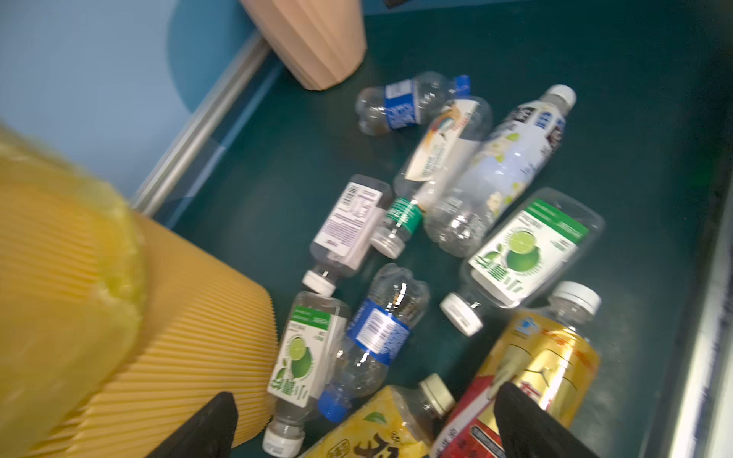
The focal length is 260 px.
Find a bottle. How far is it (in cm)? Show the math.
Location: (520, 145)
Endpoints: (440, 246), (567, 87)
Apparent span = sqrt((567 - 440)^2 + (246 - 87)^2) = 203 px
Real span: about 21.8 cm
Distance = focal length * real span / apparent span = 260 * 21.8 / 203 = 27.9 cm
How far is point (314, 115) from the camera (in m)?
0.505
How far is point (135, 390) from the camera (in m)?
0.158
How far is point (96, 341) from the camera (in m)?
0.134
